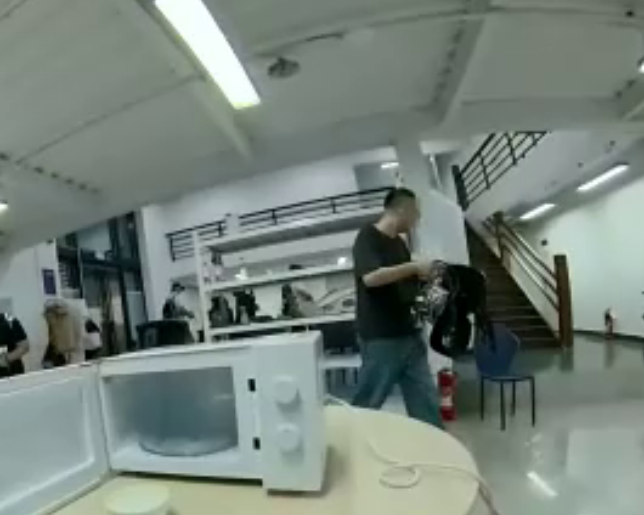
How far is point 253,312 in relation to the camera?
3.877 metres

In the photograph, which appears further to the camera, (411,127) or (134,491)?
(411,127)

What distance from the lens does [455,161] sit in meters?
6.446

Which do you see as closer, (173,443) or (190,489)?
(190,489)

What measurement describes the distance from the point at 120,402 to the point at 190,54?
2224mm

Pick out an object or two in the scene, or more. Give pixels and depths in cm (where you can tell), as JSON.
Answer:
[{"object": "bowl", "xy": [142, 513], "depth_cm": 38.6}, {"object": "open microwave", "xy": [215, 409]}, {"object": "white cord", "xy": [411, 477]}]

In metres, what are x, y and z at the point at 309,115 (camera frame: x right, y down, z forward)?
(-0.058, -1.353, 3.739)

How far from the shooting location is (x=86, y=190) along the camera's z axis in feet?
12.168

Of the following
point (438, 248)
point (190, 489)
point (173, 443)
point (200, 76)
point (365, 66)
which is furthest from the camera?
point (438, 248)

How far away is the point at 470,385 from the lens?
12.234 feet

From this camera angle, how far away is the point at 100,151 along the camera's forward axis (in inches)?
123.30

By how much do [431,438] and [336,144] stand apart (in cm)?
352.0

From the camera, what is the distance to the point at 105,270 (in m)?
5.028

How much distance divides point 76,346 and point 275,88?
4.142 meters

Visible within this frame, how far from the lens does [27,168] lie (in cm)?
282.1

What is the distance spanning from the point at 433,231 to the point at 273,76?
2.097 meters

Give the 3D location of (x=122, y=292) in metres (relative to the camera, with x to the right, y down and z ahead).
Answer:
(-2.979, 0.437, 5.112)

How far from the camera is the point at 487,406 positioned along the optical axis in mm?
3430
